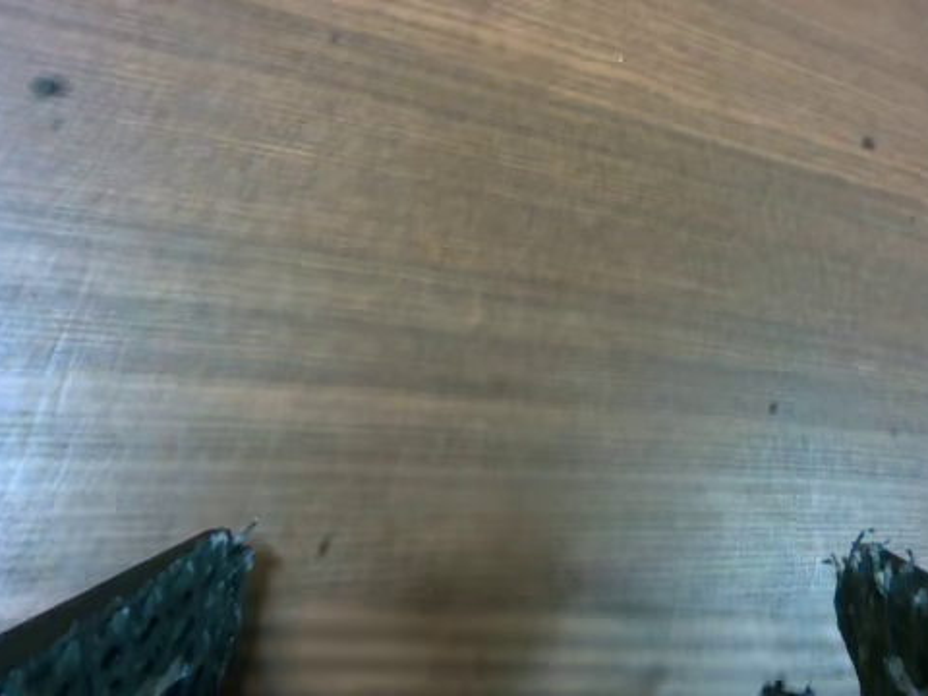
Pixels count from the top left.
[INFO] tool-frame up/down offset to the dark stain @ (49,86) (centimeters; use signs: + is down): -6.6
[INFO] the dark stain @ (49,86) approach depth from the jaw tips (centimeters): 5.1
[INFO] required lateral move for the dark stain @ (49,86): left
